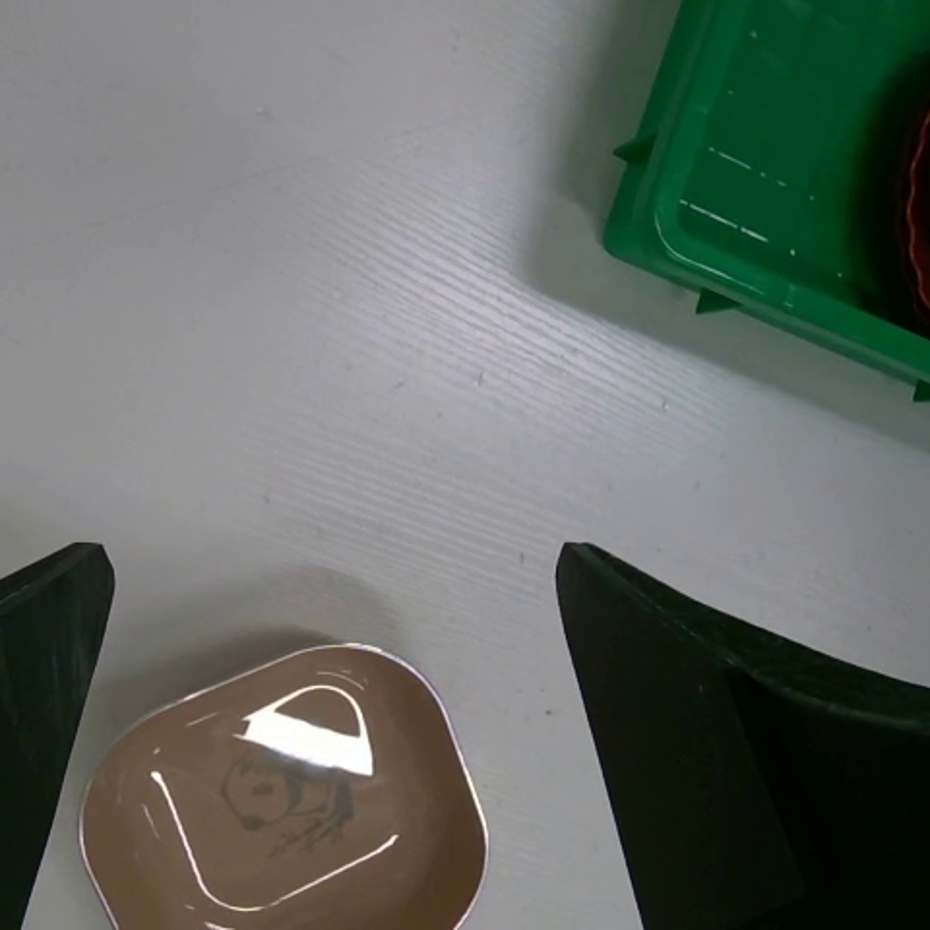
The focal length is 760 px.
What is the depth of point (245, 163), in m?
0.286
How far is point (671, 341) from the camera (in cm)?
33.1
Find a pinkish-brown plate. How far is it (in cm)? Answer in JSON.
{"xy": [297, 795], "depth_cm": 31.6}
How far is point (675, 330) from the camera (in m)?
0.330
